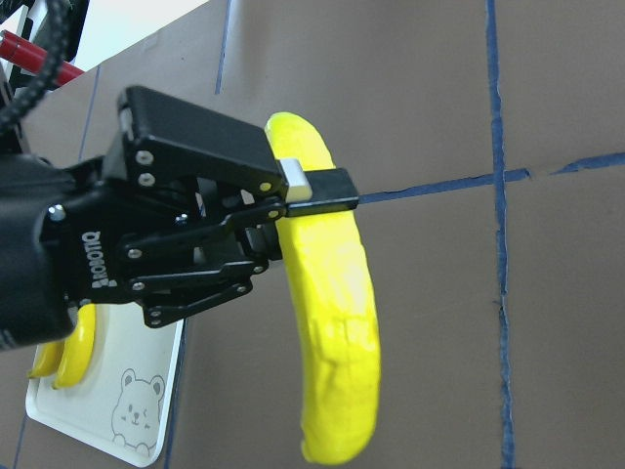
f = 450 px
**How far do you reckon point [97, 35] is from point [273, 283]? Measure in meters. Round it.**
1.10 m or so.

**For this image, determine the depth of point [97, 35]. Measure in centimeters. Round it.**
Depth: 125 cm.

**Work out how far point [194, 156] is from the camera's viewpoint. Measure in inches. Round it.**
Around 7 in.

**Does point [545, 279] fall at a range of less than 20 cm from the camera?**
No.

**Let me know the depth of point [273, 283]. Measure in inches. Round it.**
Around 21 in.

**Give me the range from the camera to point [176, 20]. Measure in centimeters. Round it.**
It's about 81 cm away.

